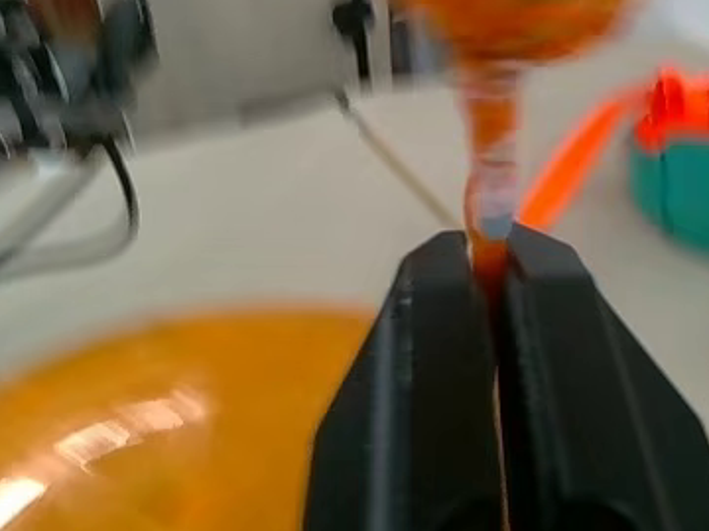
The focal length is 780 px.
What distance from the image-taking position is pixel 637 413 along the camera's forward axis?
63mm

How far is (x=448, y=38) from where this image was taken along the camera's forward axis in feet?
0.290

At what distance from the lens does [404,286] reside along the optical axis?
0.079m

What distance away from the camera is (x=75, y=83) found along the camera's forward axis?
0.933 ft

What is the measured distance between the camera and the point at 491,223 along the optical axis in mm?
88

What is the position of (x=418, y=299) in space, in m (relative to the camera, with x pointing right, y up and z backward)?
(0.006, -0.003, -0.076)

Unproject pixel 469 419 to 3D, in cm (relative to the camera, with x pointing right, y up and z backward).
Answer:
(0.9, -1.2, -6.3)

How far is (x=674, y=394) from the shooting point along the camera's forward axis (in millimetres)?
66

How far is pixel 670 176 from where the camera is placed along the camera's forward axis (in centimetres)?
45.5

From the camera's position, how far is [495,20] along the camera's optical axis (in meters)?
0.085

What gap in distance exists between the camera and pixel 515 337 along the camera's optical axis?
72 mm

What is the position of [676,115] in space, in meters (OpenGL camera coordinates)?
(0.208, 0.097, -0.477)

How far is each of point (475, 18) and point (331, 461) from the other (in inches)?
2.02
